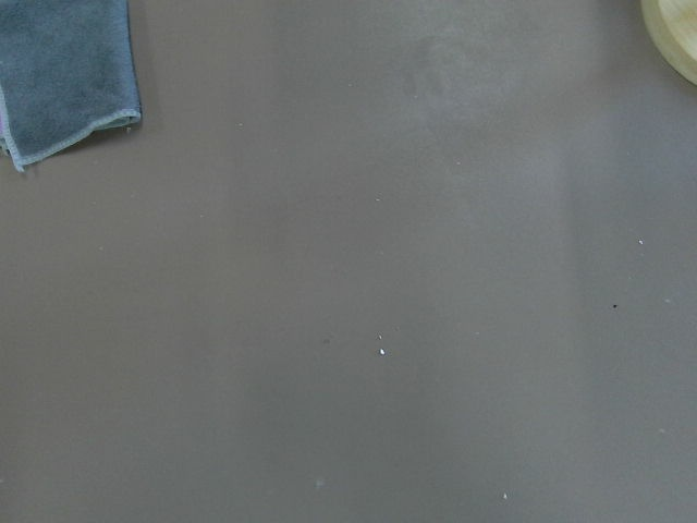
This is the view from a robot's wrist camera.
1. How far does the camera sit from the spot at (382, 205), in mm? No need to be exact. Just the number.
345
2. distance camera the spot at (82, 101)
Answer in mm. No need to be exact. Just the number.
375
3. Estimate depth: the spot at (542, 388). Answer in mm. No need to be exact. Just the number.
318
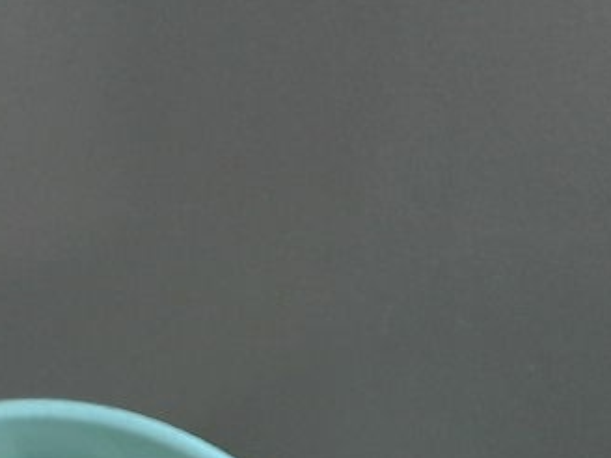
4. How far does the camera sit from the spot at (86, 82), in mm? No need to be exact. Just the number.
231
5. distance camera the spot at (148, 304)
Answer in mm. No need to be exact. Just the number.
215
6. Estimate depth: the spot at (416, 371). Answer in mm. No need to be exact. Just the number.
196
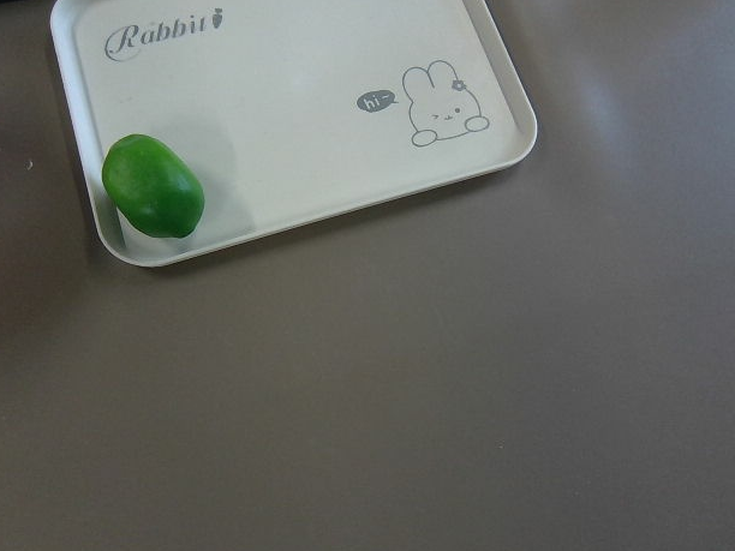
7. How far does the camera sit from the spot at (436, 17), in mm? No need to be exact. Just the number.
430
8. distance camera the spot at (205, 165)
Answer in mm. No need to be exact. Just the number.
383
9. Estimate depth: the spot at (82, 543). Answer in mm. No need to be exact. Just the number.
320
